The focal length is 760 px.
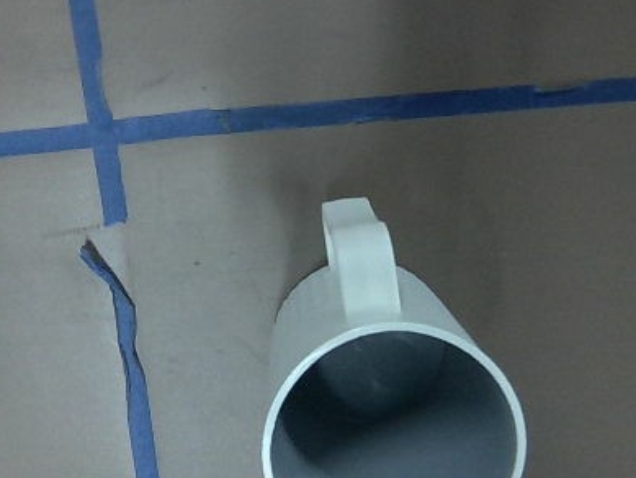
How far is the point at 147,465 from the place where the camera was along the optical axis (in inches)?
13.18

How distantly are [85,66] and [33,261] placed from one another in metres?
0.083

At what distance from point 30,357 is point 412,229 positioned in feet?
0.563

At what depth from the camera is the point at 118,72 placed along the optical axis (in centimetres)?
29.8

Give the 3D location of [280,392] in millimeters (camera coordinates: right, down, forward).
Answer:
(-11, 46, 227)

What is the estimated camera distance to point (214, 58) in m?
0.299

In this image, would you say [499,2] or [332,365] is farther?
[332,365]

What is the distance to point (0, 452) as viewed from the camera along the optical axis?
0.329m

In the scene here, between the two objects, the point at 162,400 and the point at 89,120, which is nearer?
the point at 89,120

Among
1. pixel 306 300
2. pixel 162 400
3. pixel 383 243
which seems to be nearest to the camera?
pixel 383 243

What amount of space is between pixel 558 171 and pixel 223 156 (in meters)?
0.138

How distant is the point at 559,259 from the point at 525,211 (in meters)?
0.026

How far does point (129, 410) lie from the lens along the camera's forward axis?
0.329 metres

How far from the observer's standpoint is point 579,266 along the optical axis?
326mm

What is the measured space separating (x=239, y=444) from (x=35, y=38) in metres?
0.190

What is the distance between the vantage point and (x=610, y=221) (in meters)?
0.323

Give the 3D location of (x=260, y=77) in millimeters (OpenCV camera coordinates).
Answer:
(-23, -64, 302)

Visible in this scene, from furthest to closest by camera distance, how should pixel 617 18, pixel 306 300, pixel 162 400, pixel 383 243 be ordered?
1. pixel 162 400
2. pixel 617 18
3. pixel 306 300
4. pixel 383 243

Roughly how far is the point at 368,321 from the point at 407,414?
111mm

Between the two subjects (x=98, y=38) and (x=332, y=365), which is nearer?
(x=98, y=38)

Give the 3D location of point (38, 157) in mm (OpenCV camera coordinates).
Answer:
(-113, -33, 303)

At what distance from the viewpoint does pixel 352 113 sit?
1.007 ft

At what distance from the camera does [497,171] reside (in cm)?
31.5
